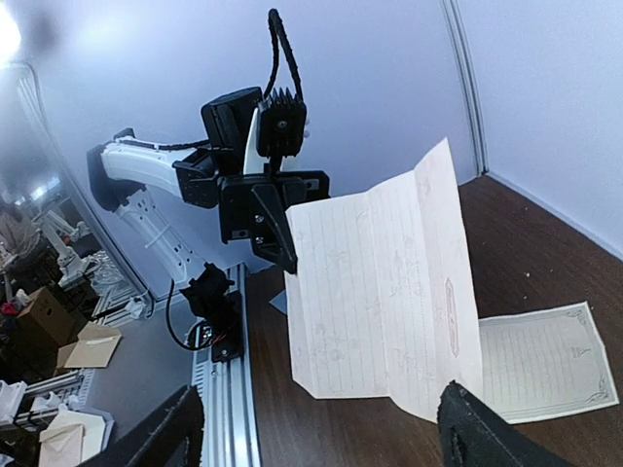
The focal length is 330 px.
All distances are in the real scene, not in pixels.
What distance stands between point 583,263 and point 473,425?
59.6 cm

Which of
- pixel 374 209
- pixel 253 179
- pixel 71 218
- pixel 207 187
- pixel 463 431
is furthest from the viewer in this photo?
pixel 71 218

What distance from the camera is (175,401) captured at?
0.259 feet

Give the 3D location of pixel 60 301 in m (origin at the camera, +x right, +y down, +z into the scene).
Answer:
(-2.514, 0.689, 2.530)

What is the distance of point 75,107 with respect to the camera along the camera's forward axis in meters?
0.570

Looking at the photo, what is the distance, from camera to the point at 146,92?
606 mm

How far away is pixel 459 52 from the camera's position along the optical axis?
0.697m

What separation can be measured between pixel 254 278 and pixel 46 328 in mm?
2648

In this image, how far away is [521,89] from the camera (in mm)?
580

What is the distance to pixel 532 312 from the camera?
0.442 meters

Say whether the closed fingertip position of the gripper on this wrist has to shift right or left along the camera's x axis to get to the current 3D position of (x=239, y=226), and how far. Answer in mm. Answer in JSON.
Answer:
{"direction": "left", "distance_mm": 69}

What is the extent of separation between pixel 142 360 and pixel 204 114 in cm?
61.2

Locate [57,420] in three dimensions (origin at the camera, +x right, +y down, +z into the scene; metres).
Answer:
(-0.568, 0.417, 0.486)

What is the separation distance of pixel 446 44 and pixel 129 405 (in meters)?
1.111

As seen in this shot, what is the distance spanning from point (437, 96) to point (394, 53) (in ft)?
0.531

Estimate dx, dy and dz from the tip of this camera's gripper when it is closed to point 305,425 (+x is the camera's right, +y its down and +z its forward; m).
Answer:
(-0.018, 0.234, 0.340)

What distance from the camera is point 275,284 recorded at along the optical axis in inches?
29.18

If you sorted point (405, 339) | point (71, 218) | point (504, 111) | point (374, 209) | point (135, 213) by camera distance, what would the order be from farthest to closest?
1. point (71, 218)
2. point (504, 111)
3. point (135, 213)
4. point (374, 209)
5. point (405, 339)

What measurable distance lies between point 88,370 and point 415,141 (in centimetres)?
105.6

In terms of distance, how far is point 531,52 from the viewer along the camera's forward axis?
1.632 ft

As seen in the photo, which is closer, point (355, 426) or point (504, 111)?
point (355, 426)

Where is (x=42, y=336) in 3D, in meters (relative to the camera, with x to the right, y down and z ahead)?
(-2.395, 0.919, 2.094)

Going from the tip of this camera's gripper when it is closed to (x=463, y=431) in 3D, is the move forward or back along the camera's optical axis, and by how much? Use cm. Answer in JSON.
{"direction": "back", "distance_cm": 1.7}

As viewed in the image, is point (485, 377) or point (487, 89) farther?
point (487, 89)

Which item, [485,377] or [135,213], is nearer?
[485,377]

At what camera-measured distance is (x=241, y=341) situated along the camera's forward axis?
615 mm

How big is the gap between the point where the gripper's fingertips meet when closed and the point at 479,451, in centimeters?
4.9
